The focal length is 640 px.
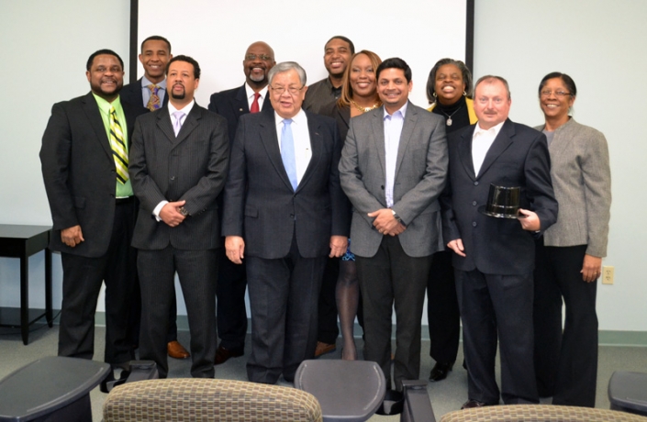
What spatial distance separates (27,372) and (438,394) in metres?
2.31

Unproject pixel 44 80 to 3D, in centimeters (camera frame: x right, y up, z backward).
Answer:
(-203, 95, -469)

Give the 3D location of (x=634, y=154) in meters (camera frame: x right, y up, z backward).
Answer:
(2.15, 0.39, -4.46)

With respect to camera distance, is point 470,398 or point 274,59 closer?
point 470,398

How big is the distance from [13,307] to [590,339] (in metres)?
4.02

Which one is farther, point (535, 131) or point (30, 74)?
point (30, 74)

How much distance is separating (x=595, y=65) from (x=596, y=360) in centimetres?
222

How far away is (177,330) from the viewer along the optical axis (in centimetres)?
472

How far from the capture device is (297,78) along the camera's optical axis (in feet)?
10.9

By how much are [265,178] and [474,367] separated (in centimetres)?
142

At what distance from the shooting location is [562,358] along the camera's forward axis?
127 inches

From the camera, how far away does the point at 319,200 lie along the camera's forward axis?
3.38 meters

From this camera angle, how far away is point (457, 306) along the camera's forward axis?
3734mm

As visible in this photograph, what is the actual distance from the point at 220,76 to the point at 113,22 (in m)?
0.88

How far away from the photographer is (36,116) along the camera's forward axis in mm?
4719

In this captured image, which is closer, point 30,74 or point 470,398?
point 470,398

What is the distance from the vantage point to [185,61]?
11.2 ft

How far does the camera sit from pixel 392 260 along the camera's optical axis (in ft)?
10.7

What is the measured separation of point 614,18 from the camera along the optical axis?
440cm

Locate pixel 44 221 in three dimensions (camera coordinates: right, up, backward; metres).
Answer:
(-2.08, -0.08, -4.79)

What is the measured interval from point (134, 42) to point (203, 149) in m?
1.59
